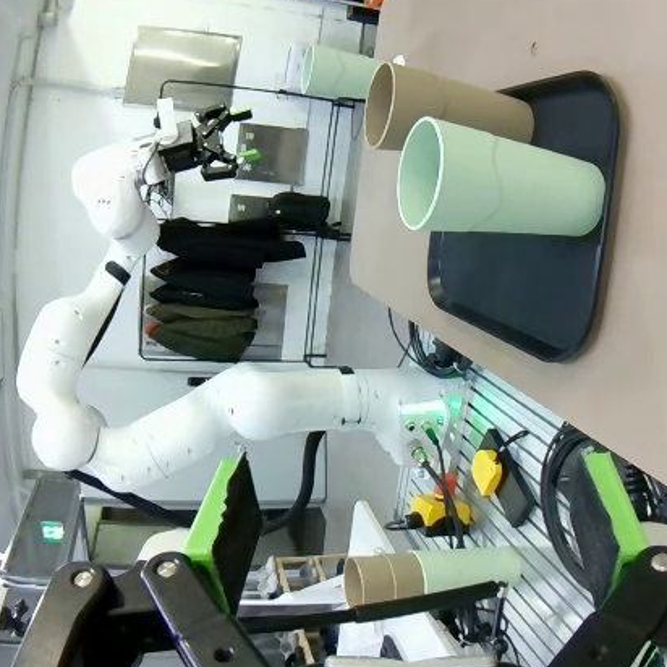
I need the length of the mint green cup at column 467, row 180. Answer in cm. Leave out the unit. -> 17.4
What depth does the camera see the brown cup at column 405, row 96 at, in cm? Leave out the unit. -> 50.7
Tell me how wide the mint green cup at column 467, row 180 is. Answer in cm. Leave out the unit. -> 7.1
